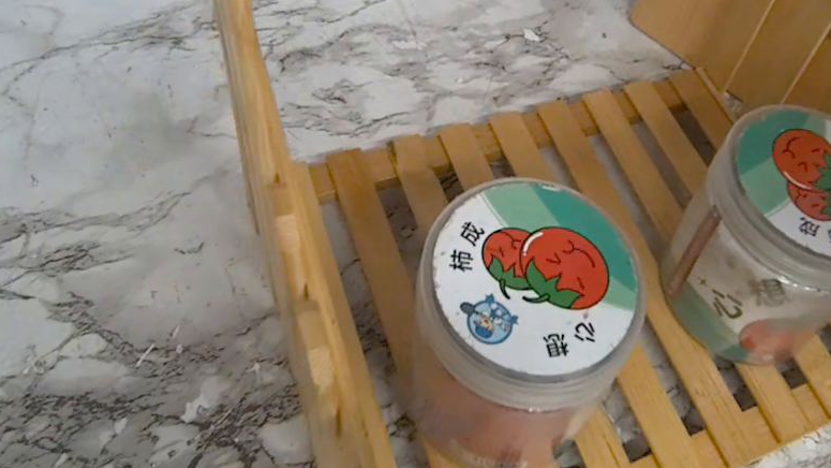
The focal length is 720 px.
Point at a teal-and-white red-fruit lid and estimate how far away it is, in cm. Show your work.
Location: (532, 263)
Opposite edges: (494, 182), (574, 375)
Span in pixels = √((574 − 494)² + (375 − 182)²) = 209 px
Actual span ≈ 7.4 cm
Depth = focal length × actual span ÷ span in pixels = 720 × 7.4 ÷ 209 = 25.5 cm
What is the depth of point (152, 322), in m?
0.336
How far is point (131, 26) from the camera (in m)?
0.435
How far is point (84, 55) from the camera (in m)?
0.417
